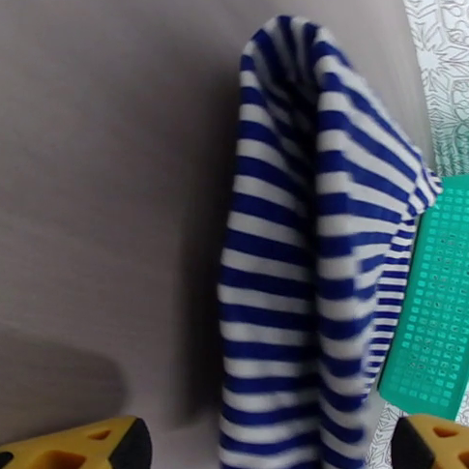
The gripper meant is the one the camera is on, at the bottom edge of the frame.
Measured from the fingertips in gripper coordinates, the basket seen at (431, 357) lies 8.0 inches to the right, 8.8 inches down and 10.4 inches forward.
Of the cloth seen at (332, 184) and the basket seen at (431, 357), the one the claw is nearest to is the cloth.
